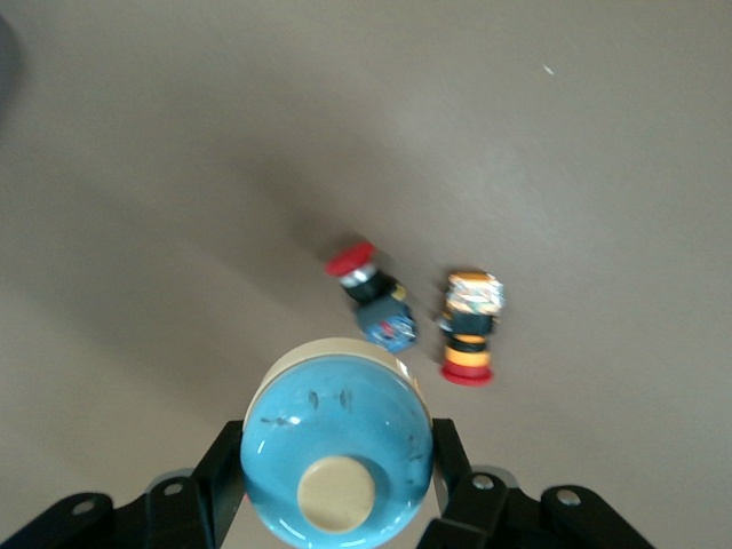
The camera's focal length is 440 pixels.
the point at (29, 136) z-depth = 12.8in
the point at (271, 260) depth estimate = 13.1in
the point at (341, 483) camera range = 4.5in
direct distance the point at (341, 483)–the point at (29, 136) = 14.1in
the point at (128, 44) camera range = 11.9in
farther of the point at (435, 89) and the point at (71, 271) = the point at (71, 271)
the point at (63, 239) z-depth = 13.5in
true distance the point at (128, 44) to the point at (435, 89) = 8.4in
